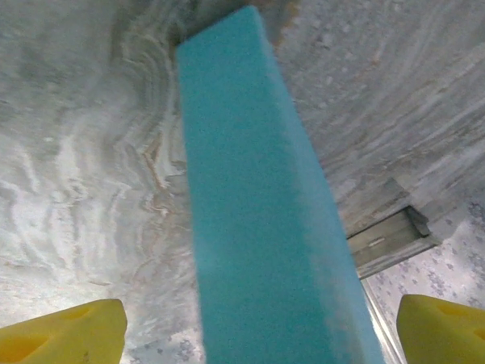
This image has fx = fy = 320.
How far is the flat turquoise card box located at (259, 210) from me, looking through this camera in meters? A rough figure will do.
Depth: 0.06m.

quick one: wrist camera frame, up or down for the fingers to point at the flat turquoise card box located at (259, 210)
Camera frame says up.

